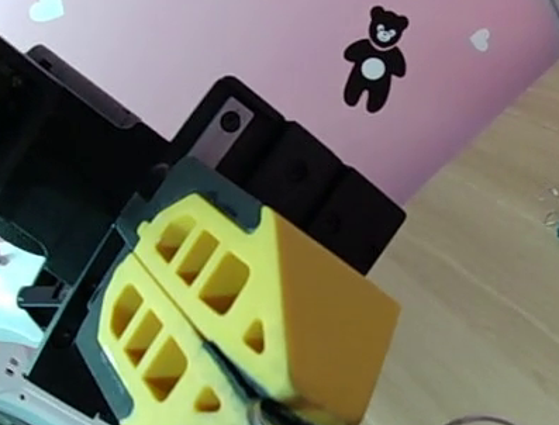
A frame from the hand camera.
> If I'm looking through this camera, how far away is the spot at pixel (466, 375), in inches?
21.1 inches or so.
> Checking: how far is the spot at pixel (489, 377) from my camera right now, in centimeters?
51.7 centimeters or so.
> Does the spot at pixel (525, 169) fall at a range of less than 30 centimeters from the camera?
No.
